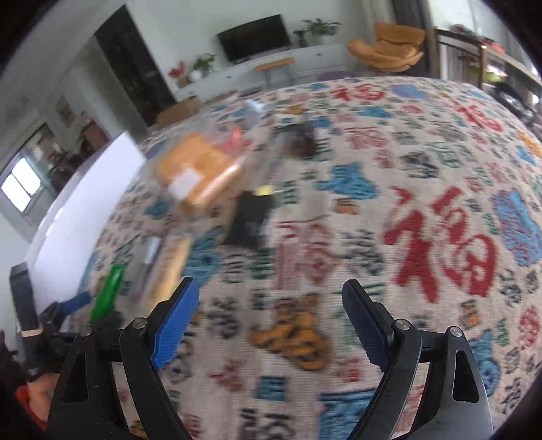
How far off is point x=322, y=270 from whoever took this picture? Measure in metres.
0.156
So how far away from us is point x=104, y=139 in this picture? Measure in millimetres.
3017
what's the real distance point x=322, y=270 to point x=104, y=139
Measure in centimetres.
476.5
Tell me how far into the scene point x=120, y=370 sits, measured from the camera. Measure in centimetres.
14.2
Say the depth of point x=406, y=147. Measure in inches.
8.2
